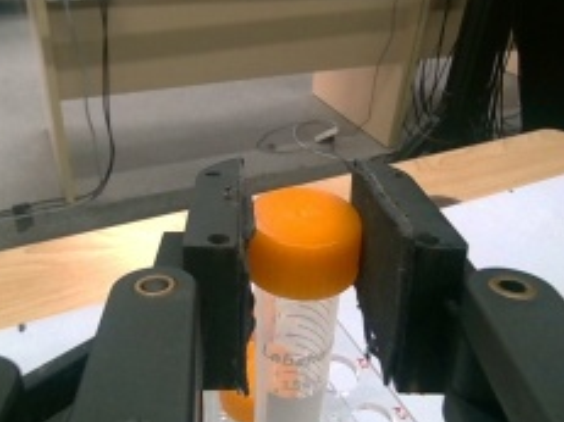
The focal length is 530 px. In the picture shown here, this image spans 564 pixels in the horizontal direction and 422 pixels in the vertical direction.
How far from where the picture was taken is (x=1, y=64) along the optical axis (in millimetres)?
2489

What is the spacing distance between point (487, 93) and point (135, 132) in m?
1.21

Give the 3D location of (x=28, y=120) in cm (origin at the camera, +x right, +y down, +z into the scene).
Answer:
(-100.2, -35.6, 201.0)

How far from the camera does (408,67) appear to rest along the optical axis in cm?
175.9

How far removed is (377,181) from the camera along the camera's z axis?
3.93 inches

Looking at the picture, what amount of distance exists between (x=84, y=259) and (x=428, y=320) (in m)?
0.34

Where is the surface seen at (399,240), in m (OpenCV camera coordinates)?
(0.017, 0.004, 0.081)

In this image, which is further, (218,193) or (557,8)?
(557,8)

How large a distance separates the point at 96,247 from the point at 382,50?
1.51m

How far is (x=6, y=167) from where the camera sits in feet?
5.63

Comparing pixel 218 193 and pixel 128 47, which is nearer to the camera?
pixel 218 193

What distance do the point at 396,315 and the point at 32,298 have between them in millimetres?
325

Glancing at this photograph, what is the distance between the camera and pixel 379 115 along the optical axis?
196.0 cm

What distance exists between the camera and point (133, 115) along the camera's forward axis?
2.09 meters

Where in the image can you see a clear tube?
[294,357]

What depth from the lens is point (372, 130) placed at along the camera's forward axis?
6.686ft

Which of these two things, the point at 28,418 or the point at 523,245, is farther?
the point at 523,245

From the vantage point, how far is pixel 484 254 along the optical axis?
15.50 inches
